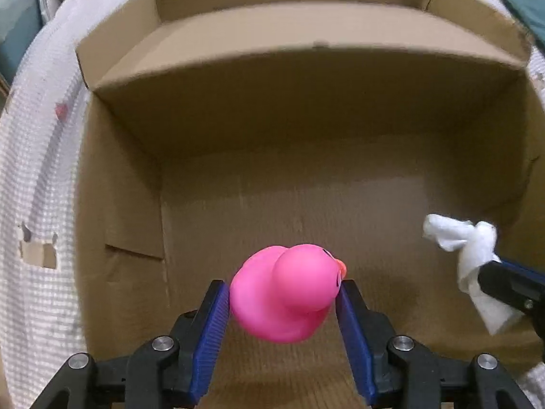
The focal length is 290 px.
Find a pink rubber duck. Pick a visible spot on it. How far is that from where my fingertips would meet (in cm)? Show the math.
Where the fingertips would meet: pixel (281, 286), depth ≈ 13.1 cm
Pink rubber duck: pixel (286, 296), depth ≈ 10.6 cm
Ahead = object depth - fingertip depth = 10.6 - 13.1 = -2.5 cm
Right of the fingertips ≈ 0.2 cm
Down from the fingertips ≈ -0.3 cm
Distance = √(ahead² + right² + down²) = √((-2.5)² + 0.2² + (-0.3)²) = 2.5 cm
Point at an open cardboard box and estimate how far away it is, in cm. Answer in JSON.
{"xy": [333, 114], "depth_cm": 19.3}
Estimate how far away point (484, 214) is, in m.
0.214
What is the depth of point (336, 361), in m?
0.186
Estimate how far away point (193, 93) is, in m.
0.149
